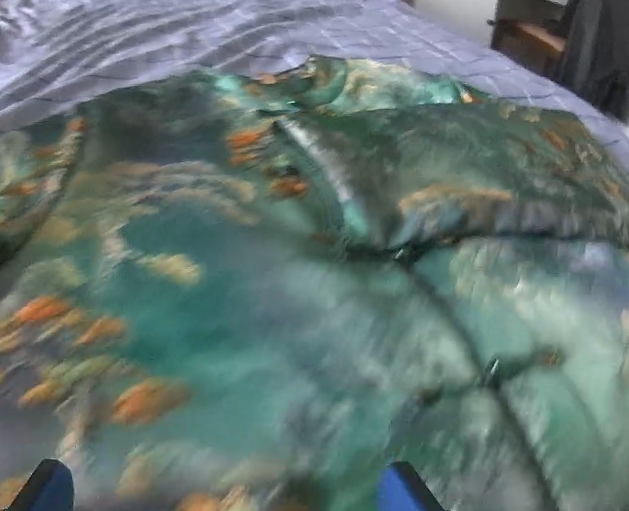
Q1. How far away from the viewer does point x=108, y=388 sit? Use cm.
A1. 16.7 cm.

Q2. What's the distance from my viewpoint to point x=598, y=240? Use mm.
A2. 293 mm.

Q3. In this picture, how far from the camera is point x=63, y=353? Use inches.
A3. 6.9 in.

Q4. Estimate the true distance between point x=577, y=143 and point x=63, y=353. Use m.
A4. 0.445 m.

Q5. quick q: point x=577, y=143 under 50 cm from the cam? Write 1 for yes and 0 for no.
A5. 1

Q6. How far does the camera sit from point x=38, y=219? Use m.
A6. 0.237 m.

